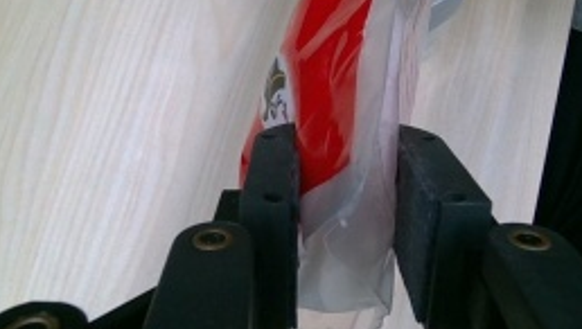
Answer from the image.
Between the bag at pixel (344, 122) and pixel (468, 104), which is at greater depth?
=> It's pixel (468, 104).
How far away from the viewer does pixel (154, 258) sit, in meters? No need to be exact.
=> Looks like 0.34 m.
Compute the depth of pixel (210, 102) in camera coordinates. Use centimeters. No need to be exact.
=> 36 cm or so.
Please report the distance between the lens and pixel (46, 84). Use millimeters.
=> Its depth is about 365 mm.
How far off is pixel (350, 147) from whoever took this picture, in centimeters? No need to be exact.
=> Depth: 10 cm.
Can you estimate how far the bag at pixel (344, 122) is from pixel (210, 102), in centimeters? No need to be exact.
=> About 27 cm, straight-line.
